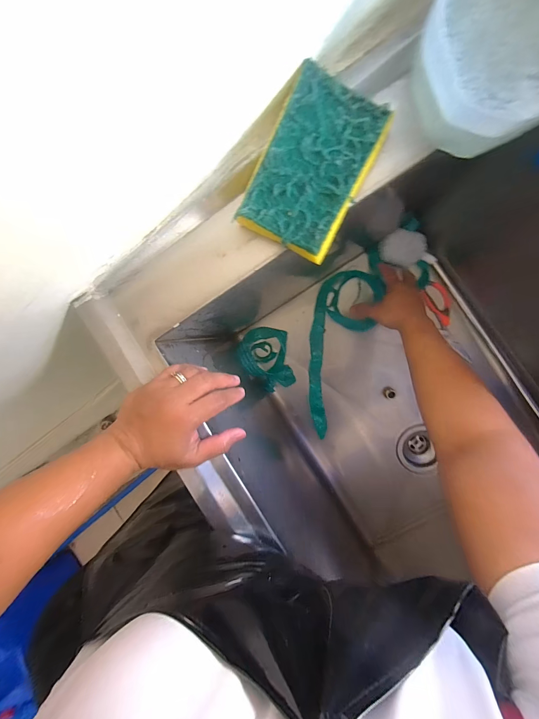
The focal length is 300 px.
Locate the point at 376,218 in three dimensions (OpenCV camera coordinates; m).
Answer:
(0.216, -0.285, 0.613)

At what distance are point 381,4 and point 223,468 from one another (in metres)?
0.46

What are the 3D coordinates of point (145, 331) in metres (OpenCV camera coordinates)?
(-0.139, -0.031, 0.341)

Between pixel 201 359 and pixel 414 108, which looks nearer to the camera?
pixel 414 108

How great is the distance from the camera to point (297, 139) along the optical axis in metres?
0.28

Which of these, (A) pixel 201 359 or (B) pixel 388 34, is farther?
(A) pixel 201 359

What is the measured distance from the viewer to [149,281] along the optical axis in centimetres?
34.2

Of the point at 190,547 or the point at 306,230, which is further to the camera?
the point at 190,547

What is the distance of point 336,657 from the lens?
177mm

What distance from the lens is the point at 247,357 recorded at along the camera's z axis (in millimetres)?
646

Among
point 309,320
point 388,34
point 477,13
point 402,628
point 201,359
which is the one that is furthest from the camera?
point 309,320

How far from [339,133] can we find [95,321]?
1.019 feet

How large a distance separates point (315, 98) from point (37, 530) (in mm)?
426

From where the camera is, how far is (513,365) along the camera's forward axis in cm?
61.2

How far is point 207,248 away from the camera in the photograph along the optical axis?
0.33 metres

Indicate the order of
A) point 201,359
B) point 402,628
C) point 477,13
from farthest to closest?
point 201,359 → point 477,13 → point 402,628

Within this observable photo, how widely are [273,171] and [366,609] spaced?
35.6 cm

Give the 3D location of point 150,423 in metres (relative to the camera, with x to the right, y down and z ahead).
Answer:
(-0.119, 0.064, 0.304)

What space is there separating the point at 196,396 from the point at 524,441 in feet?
1.06

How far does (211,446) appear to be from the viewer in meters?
0.32

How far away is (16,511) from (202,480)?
0.531 ft

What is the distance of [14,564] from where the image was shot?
0.22 metres

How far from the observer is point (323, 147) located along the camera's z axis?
0.913 feet
